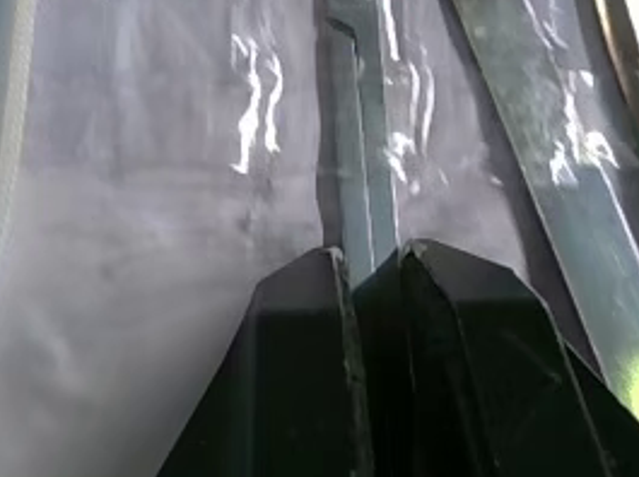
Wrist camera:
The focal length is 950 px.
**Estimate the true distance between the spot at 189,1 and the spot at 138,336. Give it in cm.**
4.3

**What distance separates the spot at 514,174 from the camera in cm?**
11.3

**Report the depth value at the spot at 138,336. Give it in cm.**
9.9

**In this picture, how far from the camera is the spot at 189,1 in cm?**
11.5

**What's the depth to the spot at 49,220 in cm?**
10.1

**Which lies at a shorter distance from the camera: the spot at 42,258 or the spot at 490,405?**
spot at 490,405

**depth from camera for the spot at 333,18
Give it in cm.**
11.6

